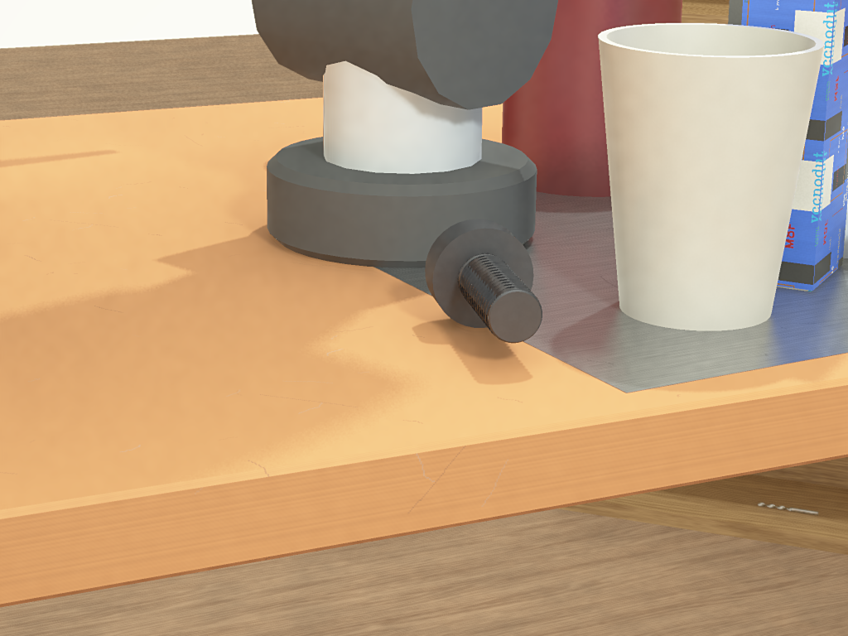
- depth at pixel (676, 243): 0.709 metres.
- the bolt seen at (484, 280) camera distance: 0.686 metres.
- pixel (655, 40) distance from viewpoint: 0.752 metres.
- pixel (565, 143) vs pixel (386, 401) nearer camera: Pixel (386, 401).
- the cup seen at (704, 166) distance from viewpoint: 0.695 metres.
